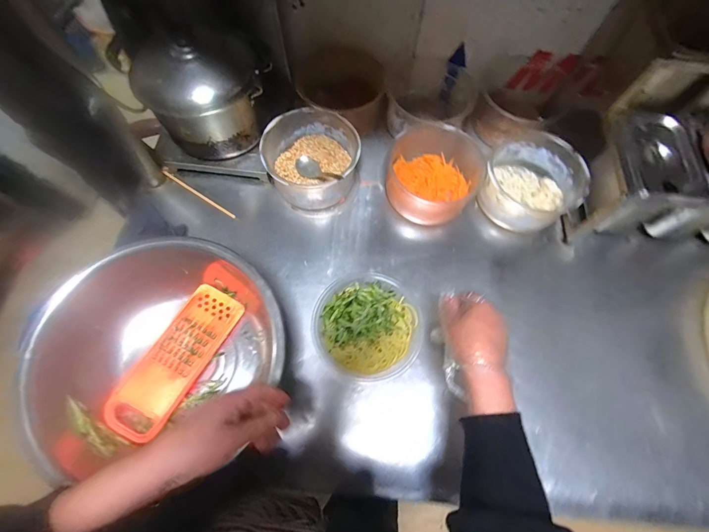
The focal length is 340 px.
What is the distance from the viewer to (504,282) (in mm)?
606

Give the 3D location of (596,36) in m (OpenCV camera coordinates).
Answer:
(0.453, -0.429, 0.627)

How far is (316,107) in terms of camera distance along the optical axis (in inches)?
25.29

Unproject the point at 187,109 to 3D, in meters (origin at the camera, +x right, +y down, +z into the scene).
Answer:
(-0.277, -0.260, 0.557)

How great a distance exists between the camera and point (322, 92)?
0.813 meters

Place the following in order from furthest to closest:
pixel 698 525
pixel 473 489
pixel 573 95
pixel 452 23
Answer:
1. pixel 573 95
2. pixel 452 23
3. pixel 698 525
4. pixel 473 489

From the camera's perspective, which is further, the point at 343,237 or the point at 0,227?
the point at 0,227

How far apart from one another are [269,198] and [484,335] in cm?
47.3

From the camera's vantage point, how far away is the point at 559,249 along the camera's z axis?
64.5 cm

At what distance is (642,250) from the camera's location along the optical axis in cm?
68.7

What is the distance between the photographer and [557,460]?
20.04 inches

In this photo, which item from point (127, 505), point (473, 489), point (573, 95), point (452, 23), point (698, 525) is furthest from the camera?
point (573, 95)

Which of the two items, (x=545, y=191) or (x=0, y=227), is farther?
(x=0, y=227)

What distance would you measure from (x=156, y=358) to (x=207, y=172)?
36.9cm

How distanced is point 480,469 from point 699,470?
1.441ft

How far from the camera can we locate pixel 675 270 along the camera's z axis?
0.668 meters

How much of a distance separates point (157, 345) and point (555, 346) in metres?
0.653

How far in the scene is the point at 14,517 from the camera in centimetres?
30.0

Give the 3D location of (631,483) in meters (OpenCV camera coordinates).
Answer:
(0.412, 0.323, 0.500)

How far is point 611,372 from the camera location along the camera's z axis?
1.831 feet

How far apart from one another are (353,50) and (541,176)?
0.498 metres

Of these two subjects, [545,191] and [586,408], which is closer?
[586,408]

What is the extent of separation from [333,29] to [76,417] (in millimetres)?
830
